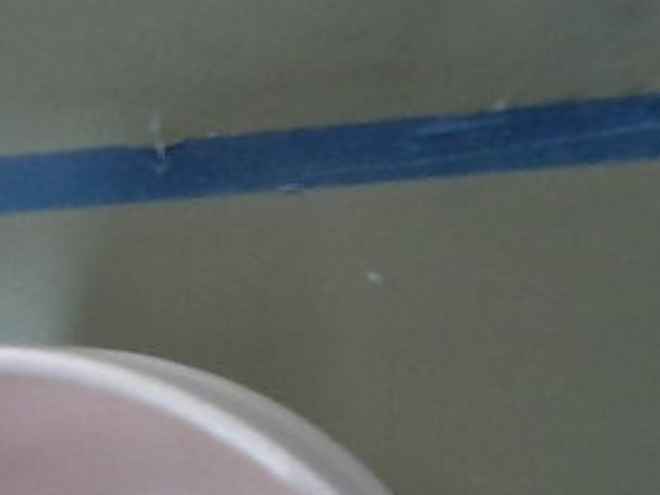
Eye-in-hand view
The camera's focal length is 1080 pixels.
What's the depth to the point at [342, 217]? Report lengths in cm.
17.8
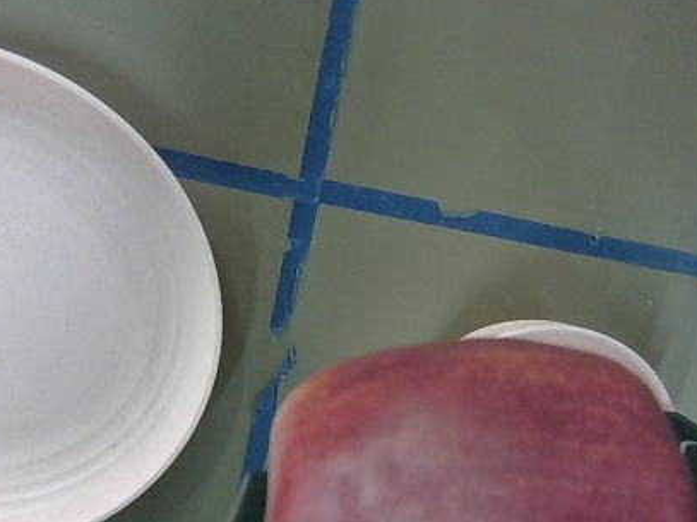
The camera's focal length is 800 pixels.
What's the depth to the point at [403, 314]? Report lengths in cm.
34.4
